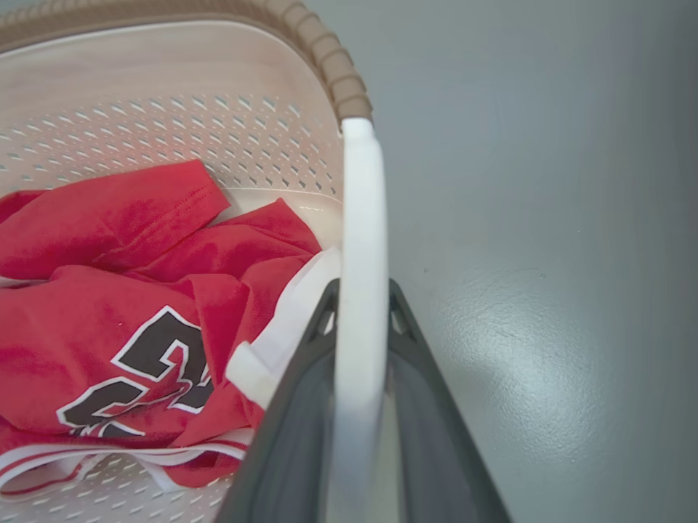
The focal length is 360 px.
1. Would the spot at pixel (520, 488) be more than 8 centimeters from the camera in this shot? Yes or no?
Yes.
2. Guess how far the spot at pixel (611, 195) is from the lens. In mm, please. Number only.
212
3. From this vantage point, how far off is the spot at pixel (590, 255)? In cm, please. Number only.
20.9
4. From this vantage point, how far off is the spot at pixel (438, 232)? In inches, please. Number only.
9.0
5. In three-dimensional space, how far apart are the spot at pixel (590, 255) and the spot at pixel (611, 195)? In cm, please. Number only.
4.0
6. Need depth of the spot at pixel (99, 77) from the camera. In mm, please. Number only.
157
